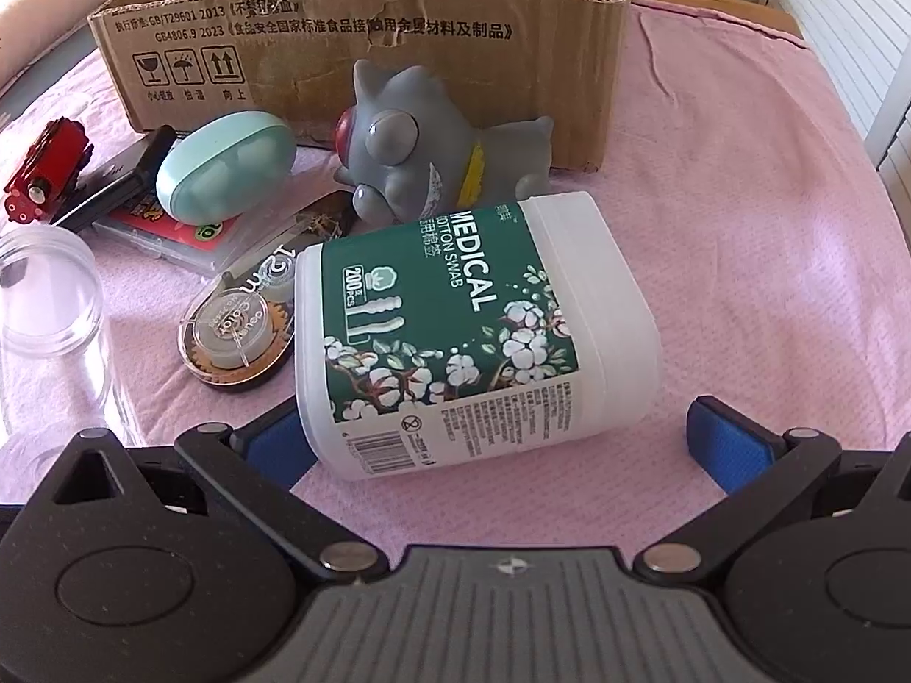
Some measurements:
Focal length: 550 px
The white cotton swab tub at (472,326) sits 4.8 inches from the camera.
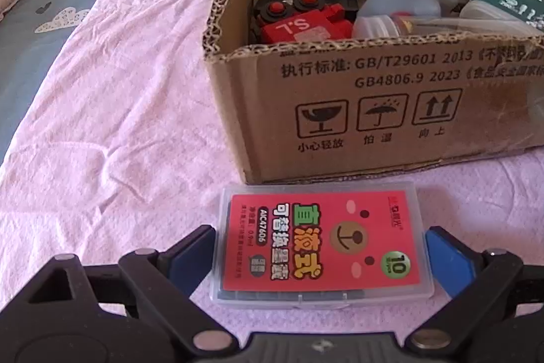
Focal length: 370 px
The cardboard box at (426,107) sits 5.8 inches from the camera.
